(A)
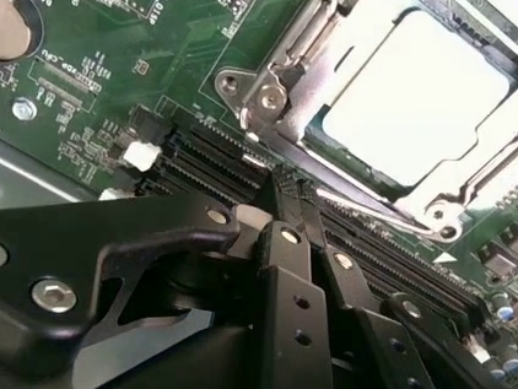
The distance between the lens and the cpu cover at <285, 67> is 5.7 inches.
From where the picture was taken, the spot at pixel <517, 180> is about 6.4 inches away.
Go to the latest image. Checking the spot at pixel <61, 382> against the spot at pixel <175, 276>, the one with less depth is the spot at pixel <61, 382>.
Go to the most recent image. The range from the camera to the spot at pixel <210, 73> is 6.0 inches.
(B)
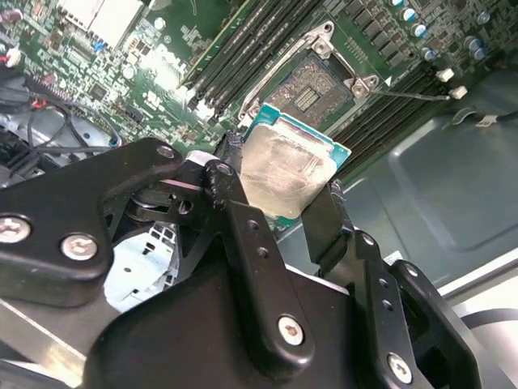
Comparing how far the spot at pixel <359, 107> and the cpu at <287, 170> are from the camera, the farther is the spot at pixel <359, 107>.
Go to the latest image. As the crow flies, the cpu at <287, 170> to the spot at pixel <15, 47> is 9.7 inches.
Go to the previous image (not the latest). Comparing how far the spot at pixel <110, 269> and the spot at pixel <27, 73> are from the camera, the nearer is the spot at pixel <110, 269>.
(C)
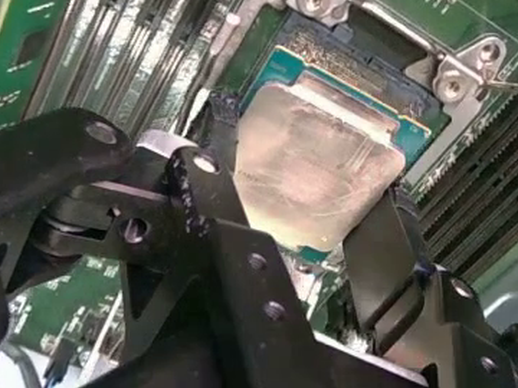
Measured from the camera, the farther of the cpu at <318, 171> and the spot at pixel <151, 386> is the cpu at <318, 171>.
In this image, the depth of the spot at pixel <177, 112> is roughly 6.7 inches.
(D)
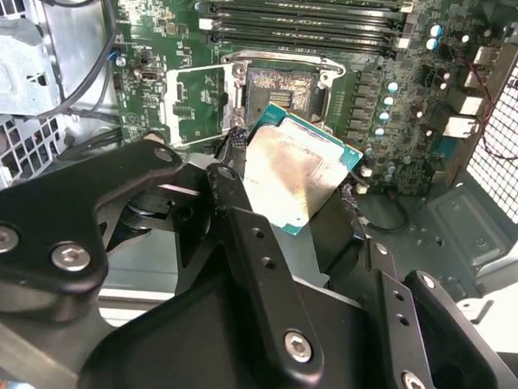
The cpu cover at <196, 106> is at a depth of 12.0 inches.
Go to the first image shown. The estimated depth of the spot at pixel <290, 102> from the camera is 5.8 inches.
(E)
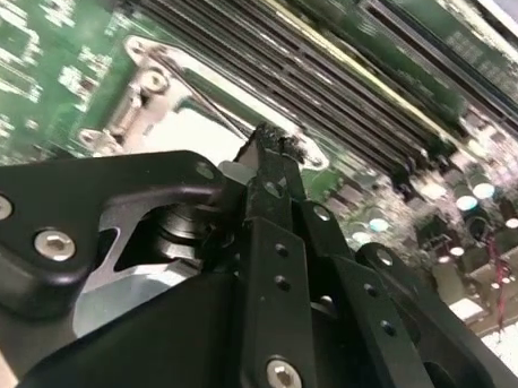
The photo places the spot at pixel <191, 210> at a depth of 4.2 inches.
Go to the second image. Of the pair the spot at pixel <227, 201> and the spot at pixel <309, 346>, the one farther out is the spot at pixel <227, 201>.
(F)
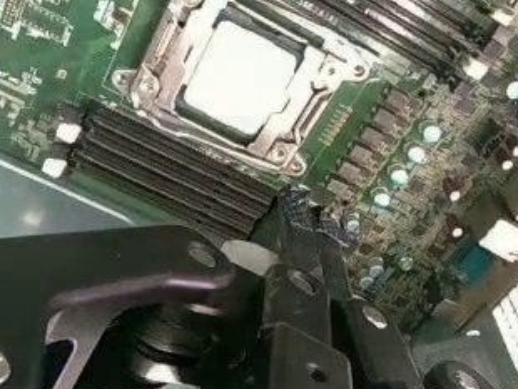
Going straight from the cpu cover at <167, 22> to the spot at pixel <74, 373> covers 8.9 inches.
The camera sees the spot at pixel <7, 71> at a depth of 12.3 inches.
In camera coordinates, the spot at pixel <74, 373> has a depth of 3.7 inches.
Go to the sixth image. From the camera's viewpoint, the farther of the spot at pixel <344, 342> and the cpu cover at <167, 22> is the cpu cover at <167, 22>.
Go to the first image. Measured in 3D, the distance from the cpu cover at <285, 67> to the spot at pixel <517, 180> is 3.4 inches.
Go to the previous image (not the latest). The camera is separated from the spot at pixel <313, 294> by 4.0 inches.
